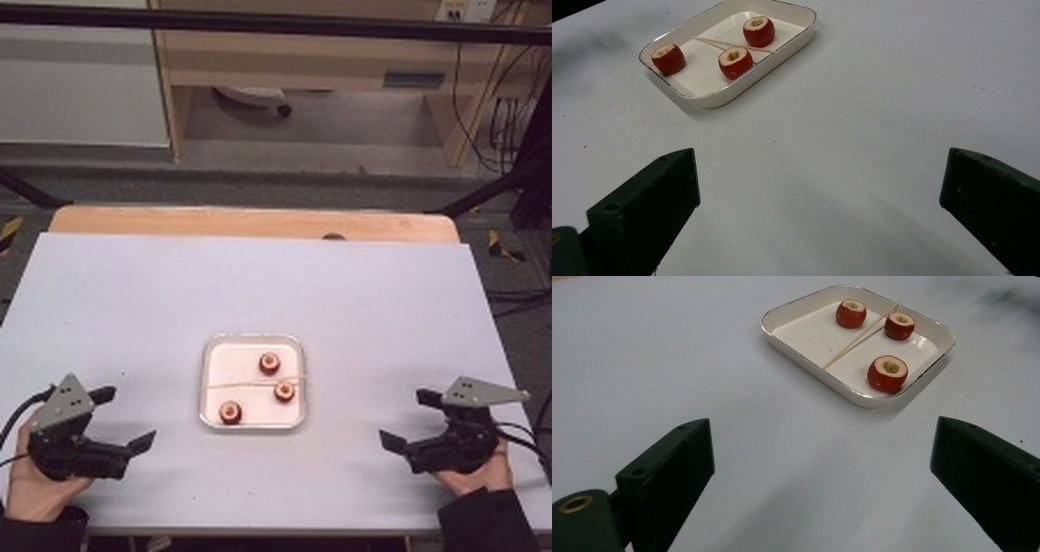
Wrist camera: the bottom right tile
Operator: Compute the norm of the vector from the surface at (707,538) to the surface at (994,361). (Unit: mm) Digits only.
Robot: 299
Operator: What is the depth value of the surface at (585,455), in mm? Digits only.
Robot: 154
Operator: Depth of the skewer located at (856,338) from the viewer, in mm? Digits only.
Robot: 251
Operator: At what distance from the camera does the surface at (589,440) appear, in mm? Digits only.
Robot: 161
